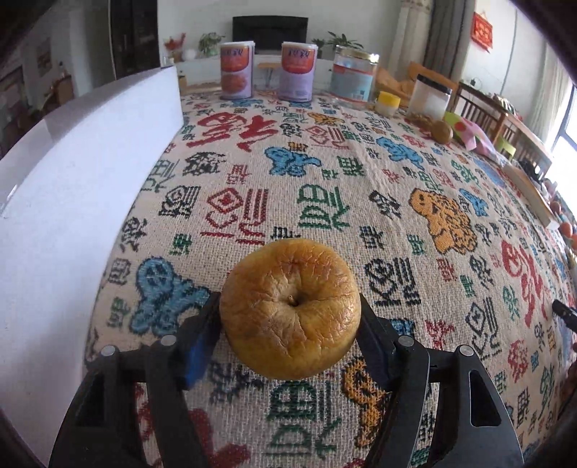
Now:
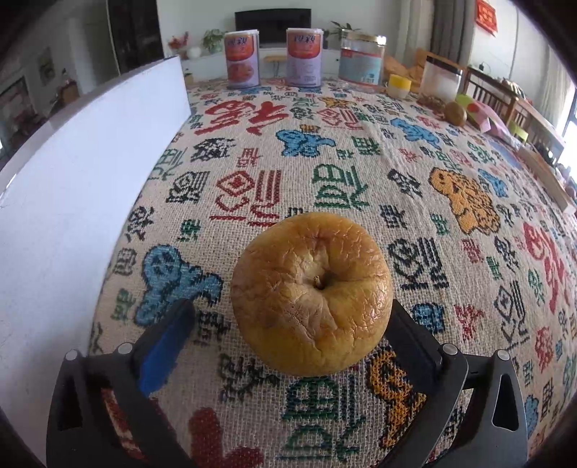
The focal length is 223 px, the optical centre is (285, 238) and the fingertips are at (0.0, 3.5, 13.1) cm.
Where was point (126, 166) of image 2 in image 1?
[121, 177]
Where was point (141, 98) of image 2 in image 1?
[137, 109]
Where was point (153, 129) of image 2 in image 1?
[147, 140]
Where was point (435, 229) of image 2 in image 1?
[411, 250]
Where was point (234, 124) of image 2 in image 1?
[225, 138]
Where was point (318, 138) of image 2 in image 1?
[305, 157]
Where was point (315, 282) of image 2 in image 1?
[288, 300]
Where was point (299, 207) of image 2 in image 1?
[284, 227]
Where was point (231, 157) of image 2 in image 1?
[221, 173]
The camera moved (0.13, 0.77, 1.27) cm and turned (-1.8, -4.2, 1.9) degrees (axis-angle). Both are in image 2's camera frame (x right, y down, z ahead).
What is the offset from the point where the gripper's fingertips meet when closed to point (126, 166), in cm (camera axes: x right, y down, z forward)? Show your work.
In image 1: (121, 177)
Lens distortion: too large to triangulate
Estimated depth ≈ 14.5 cm
Right of the camera ≈ -13.4 cm
Down from the camera ≈ -6.1 cm
From the fingertips = (right, down, depth) - fingertips = (-13.4, -6.1, 14.5) - (0.0, 3.5, 13.1) = (-13.4, -9.6, 1.4) cm
Would closing now pinch that exact spot? no
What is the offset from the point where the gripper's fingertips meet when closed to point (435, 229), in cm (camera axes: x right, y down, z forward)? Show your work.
In image 1: (411, 250)
Lens distortion: too large to triangulate
Estimated depth ≈ 14.3 cm
Right of the camera ≈ 11.5 cm
Down from the camera ≈ -0.7 cm
From the fingertips = (right, down, depth) - fingertips = (11.5, -0.7, 14.3) - (0.0, 3.5, 13.1) = (11.5, -4.2, 1.2) cm
Would closing now pinch that exact spot? no
